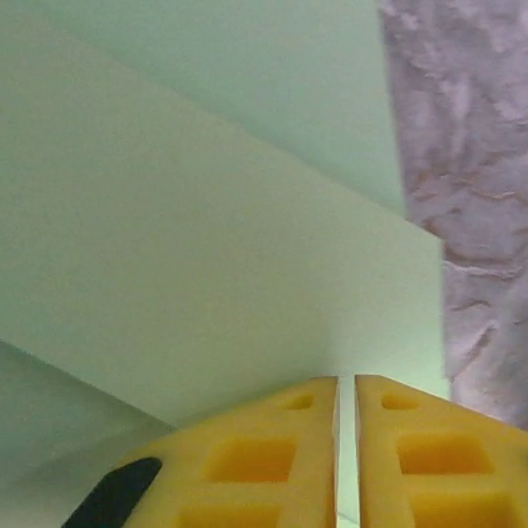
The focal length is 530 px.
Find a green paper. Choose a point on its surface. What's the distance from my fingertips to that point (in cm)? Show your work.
Where the fingertips would meet: at (344, 404), depth ≈ 9.3 cm
Green paper: at (110, 229), depth ≈ 6.9 cm
Forward = object depth − fingertip depth = 6.9 − 9.3 = -2.4 cm
Right of the fingertips ≈ -3.1 cm
Down from the fingertips ≈ -3.2 cm
Total distance = √(forward² + right² + down²) = √((-2.4)² + (-3.1)² + (-3.2)²) = 5.1 cm
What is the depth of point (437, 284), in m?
0.12
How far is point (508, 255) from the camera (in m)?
0.14
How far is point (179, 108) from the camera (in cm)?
7.0
